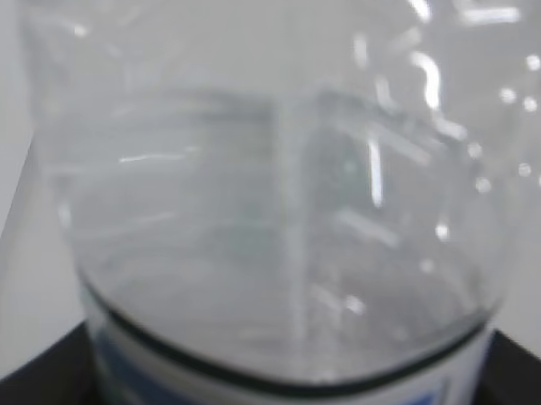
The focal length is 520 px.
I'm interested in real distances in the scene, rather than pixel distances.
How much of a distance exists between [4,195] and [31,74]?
4.37 inches

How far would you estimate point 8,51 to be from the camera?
44.8 centimetres

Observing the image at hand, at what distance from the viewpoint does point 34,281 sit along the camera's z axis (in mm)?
441

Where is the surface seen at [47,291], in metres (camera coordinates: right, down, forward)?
(-0.181, 0.072, 0.437)

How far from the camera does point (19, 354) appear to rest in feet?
1.378

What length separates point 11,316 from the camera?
432 millimetres

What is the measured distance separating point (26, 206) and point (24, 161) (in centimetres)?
4.4

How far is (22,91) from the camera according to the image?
470 mm

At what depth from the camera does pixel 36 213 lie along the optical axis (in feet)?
1.514

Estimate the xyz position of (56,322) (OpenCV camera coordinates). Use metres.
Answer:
(-0.170, 0.095, 0.427)

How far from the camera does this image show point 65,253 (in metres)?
0.446

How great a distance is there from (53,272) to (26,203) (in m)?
0.072

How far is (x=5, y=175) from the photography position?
456mm

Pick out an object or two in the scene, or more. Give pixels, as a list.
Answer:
- bottle (281,183)
